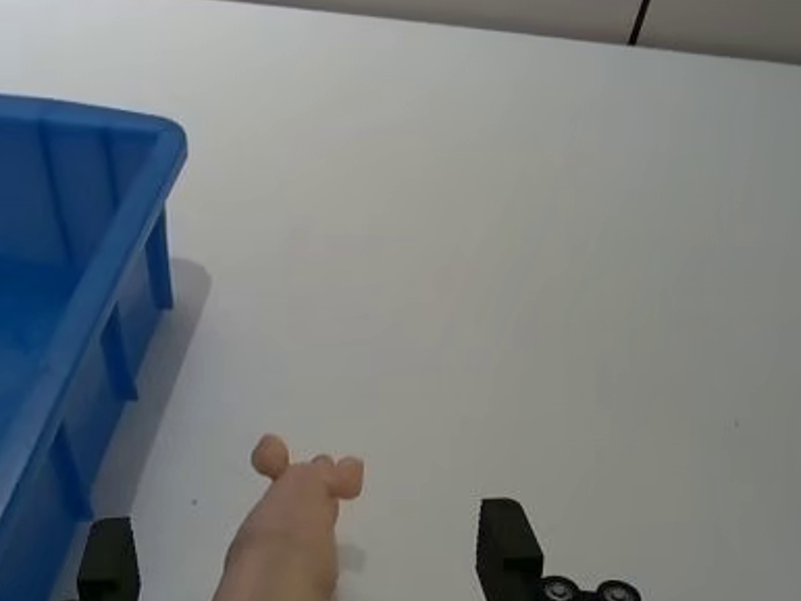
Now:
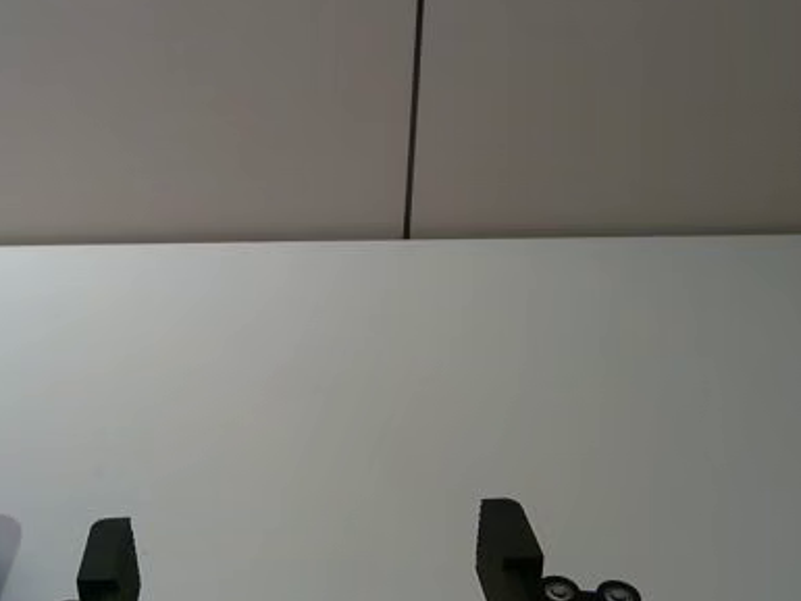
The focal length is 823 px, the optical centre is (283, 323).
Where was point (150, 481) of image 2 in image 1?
[350, 254]
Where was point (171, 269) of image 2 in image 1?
[368, 45]
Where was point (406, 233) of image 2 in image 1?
[633, 39]
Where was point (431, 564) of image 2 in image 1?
[668, 386]
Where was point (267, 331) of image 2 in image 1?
[477, 122]
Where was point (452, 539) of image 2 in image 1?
[691, 365]
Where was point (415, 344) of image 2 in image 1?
[647, 159]
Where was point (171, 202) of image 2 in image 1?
out of view
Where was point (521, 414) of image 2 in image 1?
[772, 250]
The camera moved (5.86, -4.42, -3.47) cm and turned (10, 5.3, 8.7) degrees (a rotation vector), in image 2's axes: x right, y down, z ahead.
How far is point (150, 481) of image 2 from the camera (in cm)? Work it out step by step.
In image 1: (350, 254)
Lens distortion: small
With the camera's turn undone = (350, 254) rotated by (-10, -5.3, -8.7) degrees = (274, 394)
Shift in x = 274 − 150 = 124 px
Pixels from centre = 274 − 283 = -9 px
Depth = (focal length × move right − pixels from centre × move ahead) ÷ shift = (823 × 5.86 − (-9) × (-3.47)) ÷ 124 = (4822.78 − 31.23) ÷ 124 = 4791.55 ÷ 124 = 38.6 cm
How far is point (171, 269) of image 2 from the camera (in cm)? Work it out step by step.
In image 1: (368, 45)
Lens distortion: small
With the camera's turn undone = (368, 45) rotated by (-10, -5.3, -8.7) degrees = (259, 194)
Shift in x = 259 − 171 = 88 px
Pixels from centre = 259 − 283 = -24 px
Depth = (focal length × move right − pixels from centre × move ahead) ÷ shift = (823 × 5.86 − (-24) × (-3.47)) ÷ 88 = (4822.78 − 83.28) ÷ 88 = 4739.5 ÷ 88 = 53.9 cm
